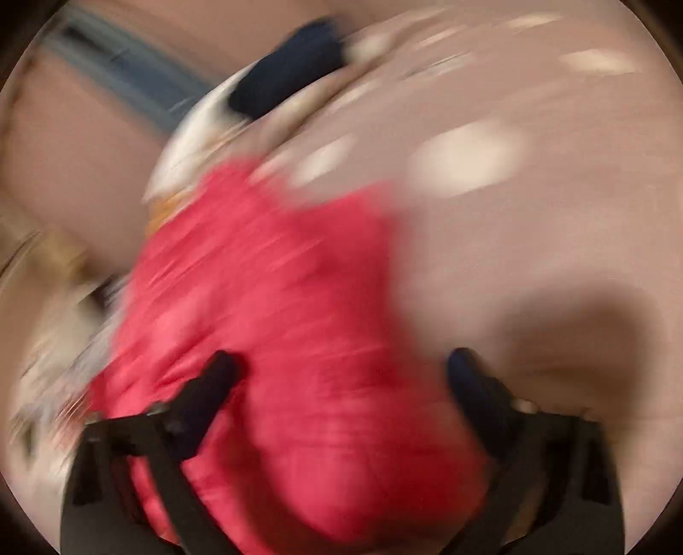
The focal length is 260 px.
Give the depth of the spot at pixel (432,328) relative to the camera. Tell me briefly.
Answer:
Approximately 4.3in.
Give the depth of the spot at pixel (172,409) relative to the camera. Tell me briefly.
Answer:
Approximately 2.6in.
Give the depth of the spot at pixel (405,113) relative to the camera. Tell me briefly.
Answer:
Approximately 7.9in.
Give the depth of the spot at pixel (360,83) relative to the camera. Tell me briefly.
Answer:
Approximately 13.5in.
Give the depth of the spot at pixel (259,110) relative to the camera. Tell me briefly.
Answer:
Approximately 16.8in.
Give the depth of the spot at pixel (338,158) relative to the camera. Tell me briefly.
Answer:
Approximately 9.5in.
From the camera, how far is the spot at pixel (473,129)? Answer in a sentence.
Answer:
It's 5.5in away.
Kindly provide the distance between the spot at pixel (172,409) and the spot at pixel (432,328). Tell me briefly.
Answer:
Estimated: 4.2in.
